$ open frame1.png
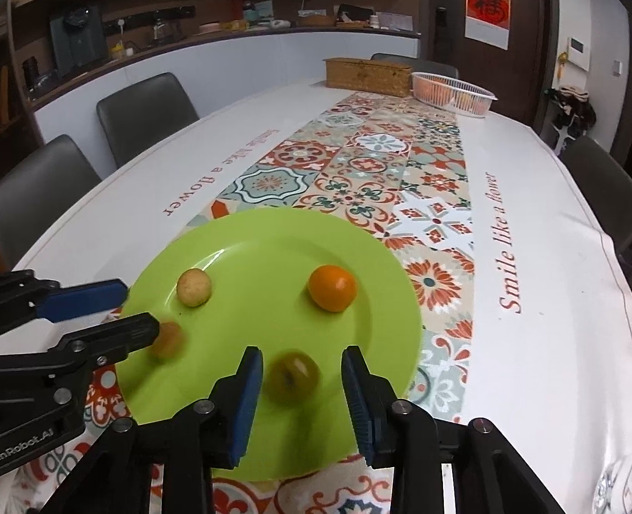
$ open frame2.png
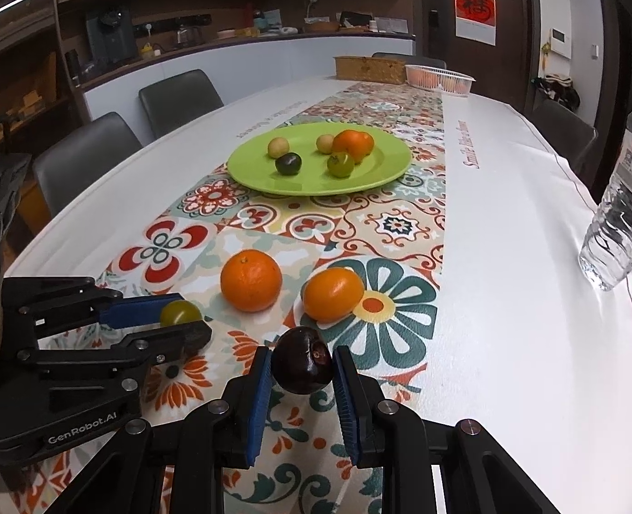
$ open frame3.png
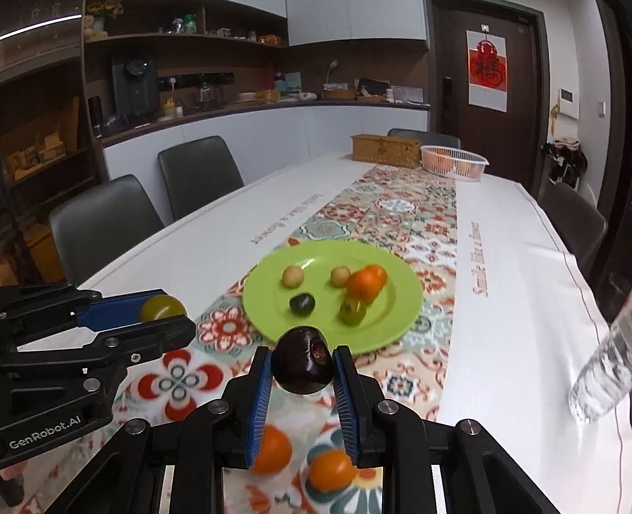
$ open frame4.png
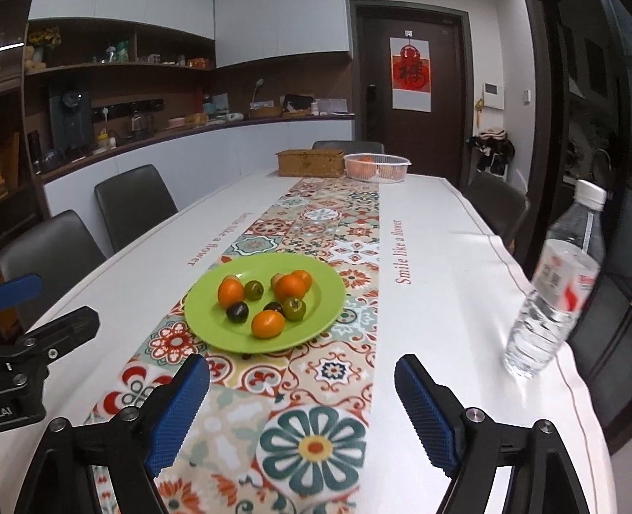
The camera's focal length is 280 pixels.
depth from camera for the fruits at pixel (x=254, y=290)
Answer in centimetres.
~36.3 centimeters

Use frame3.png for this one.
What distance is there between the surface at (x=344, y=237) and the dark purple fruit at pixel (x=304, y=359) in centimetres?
~39.0 centimeters

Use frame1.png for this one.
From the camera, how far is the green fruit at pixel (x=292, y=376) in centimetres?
~13.7 centimeters

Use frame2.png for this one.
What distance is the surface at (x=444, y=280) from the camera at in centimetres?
~18.7 centimeters

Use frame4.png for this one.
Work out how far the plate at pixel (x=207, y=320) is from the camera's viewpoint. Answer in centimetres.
~32.5 centimeters

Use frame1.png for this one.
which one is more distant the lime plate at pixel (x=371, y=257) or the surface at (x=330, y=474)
the lime plate at pixel (x=371, y=257)

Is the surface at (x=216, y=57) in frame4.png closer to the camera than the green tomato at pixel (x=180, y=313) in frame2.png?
no

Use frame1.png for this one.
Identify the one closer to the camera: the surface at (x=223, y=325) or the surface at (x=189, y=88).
the surface at (x=223, y=325)

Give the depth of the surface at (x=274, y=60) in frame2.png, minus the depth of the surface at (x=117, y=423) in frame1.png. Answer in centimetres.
145.8 centimeters

